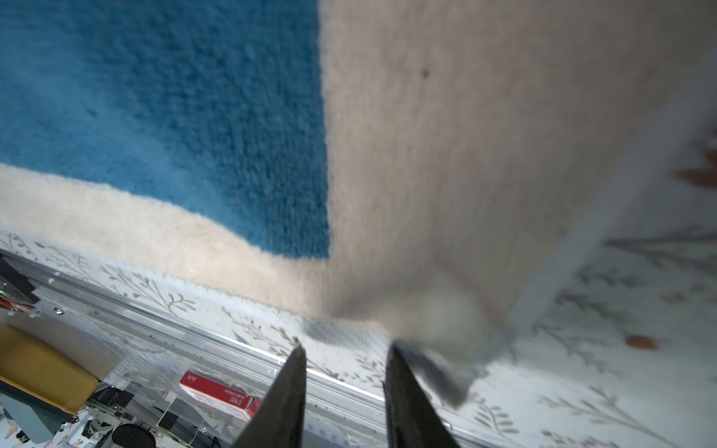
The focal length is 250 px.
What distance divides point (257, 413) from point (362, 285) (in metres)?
0.04

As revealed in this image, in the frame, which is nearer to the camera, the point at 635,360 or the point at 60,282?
the point at 635,360

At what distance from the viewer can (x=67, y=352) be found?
48.6cm

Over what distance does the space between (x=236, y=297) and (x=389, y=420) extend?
0.08m

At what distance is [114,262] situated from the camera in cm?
14.4

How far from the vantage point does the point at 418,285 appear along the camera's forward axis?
76 millimetres

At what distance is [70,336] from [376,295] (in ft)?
1.64

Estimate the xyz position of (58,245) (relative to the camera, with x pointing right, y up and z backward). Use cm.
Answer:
(-18.1, -1.6, -15.8)

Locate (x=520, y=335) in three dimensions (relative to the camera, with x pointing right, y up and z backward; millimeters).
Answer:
(54, -34, -77)

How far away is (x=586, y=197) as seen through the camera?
49mm

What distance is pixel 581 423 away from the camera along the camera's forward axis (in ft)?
0.31

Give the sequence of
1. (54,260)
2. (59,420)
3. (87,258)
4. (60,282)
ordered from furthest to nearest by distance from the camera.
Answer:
1. (59,420)
2. (60,282)
3. (54,260)
4. (87,258)

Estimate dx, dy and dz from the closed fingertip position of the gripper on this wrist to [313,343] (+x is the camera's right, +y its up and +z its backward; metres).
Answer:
(-0.015, -0.008, -0.032)

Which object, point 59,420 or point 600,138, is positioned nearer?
point 600,138

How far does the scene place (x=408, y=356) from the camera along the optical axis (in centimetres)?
10.3

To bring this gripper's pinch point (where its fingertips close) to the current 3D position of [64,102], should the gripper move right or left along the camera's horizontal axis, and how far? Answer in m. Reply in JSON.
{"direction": "left", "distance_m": 0.065}

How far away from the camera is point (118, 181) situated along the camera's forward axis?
0.237 feet

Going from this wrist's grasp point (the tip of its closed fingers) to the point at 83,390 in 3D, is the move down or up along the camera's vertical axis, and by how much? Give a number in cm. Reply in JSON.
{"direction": "down", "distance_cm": 31.4}

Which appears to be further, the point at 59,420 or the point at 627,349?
the point at 59,420

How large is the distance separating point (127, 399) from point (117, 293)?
1.975ft

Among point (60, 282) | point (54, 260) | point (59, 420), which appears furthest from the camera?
point (59, 420)

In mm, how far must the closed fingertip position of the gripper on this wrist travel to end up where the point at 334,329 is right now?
18

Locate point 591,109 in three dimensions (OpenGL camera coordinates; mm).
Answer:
(41, 17, -41)

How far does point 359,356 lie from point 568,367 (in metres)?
0.08

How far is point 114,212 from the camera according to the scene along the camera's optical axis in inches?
3.35

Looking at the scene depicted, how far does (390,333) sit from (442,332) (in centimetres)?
1.9

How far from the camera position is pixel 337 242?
0.246ft
